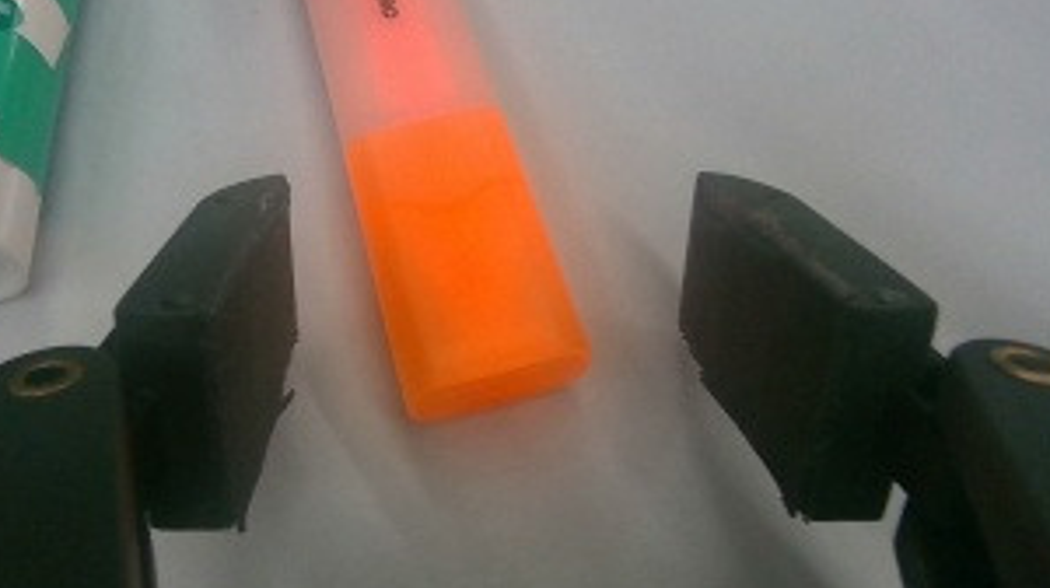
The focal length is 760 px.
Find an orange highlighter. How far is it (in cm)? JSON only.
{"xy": [484, 337], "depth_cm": 9.4}
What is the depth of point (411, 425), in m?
0.104
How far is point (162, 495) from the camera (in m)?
0.071
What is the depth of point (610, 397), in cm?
10.4
